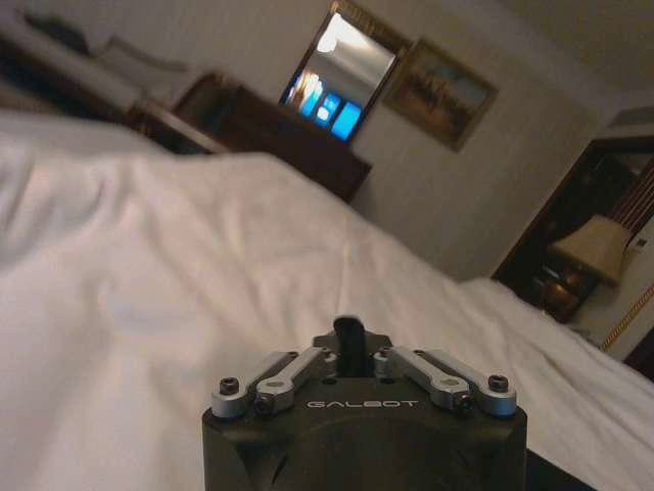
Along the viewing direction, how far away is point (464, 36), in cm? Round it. 331 cm
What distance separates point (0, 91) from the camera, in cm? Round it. 254 cm
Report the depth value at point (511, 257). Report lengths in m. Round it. 3.62 m
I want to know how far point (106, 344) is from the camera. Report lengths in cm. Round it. 23 cm
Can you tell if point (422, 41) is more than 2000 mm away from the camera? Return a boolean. true
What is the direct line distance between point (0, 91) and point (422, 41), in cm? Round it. 305 cm
